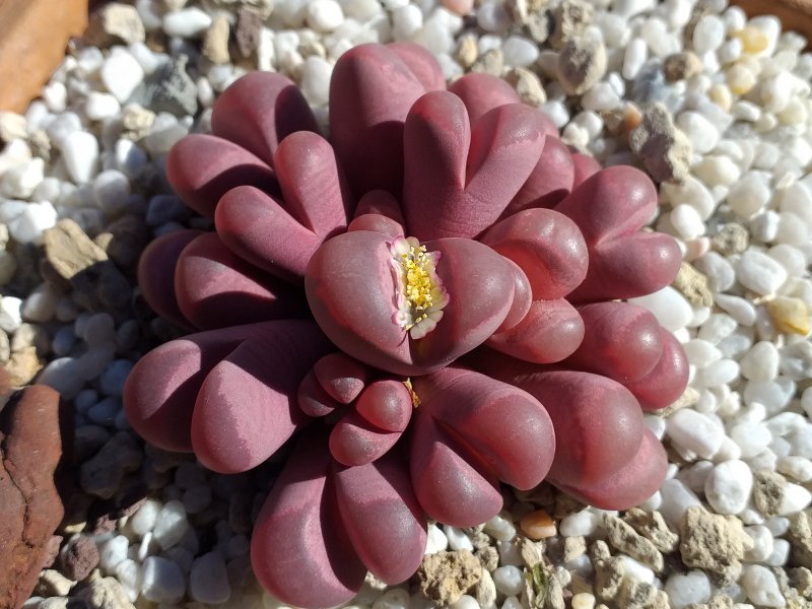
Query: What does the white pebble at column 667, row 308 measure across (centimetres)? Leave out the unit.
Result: 0.6
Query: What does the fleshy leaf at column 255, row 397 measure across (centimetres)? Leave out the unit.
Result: 1.3
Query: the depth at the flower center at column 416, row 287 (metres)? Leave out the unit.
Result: 0.137
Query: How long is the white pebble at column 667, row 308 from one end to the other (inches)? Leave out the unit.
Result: 0.4
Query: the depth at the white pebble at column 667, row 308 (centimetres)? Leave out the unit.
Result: 17.6
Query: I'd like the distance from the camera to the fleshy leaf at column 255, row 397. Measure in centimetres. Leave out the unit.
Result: 14.1
